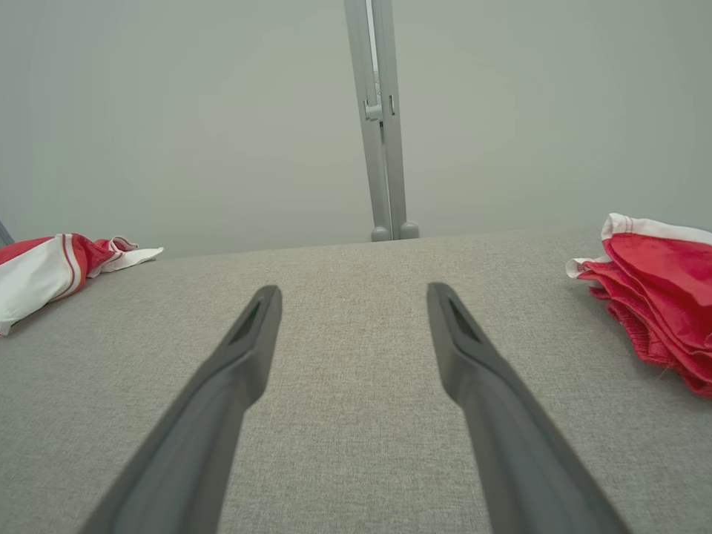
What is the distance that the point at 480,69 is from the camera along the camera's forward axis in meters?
0.64

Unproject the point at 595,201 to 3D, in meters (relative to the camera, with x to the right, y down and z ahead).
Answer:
(0.487, -0.133, 0.751)

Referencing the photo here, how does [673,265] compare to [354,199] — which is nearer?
[673,265]

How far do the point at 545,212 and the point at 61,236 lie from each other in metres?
0.86

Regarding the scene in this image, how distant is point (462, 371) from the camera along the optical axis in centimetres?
8.4

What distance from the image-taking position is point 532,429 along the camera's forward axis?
67 millimetres

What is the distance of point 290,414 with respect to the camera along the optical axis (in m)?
0.27

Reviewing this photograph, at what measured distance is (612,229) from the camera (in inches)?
12.53

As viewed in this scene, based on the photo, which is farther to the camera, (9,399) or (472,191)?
(472,191)

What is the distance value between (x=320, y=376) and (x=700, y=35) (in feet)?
2.68

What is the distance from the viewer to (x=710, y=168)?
2.283 feet

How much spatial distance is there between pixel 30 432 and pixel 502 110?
79.5 cm

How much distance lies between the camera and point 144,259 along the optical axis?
1.871 feet

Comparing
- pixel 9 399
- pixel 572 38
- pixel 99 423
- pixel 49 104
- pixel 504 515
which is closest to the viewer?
pixel 504 515

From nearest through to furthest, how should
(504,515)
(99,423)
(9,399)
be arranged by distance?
1. (504,515)
2. (99,423)
3. (9,399)

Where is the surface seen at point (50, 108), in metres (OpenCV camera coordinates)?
(-0.644, -0.334, 0.714)

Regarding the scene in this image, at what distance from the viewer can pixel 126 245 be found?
608 mm

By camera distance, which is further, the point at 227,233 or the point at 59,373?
the point at 227,233

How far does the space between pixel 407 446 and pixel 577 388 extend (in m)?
0.13

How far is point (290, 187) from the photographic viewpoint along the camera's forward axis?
0.78 meters

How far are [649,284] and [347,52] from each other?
1.917 feet

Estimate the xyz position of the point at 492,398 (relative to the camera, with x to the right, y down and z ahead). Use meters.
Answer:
(0.027, 0.026, 0.074)

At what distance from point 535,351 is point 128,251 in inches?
23.85
